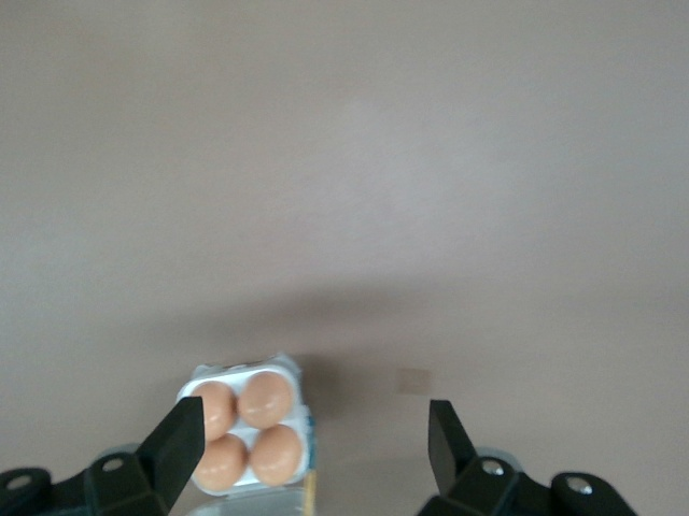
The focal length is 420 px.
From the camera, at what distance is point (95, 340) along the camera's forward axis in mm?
381

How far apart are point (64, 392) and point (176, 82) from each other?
0.30 meters

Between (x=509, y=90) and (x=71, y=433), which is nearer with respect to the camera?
(x=509, y=90)

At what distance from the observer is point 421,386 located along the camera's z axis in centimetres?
37.2

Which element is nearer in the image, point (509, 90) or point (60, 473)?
point (509, 90)

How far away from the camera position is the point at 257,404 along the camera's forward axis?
1.054 ft

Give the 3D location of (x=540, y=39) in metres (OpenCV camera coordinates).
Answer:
(0.168, -0.192, 0.358)

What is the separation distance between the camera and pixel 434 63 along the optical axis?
362mm

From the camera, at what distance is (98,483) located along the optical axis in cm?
10.1

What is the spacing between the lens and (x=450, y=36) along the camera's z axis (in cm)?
36.1

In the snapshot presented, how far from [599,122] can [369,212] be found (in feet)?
0.70

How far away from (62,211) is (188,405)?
12.92 inches

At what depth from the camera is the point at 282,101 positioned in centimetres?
36.8

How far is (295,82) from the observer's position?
0.37 meters

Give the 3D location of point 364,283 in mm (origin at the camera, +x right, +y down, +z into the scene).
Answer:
(15, 21, 371)

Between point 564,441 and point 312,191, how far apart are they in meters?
0.32
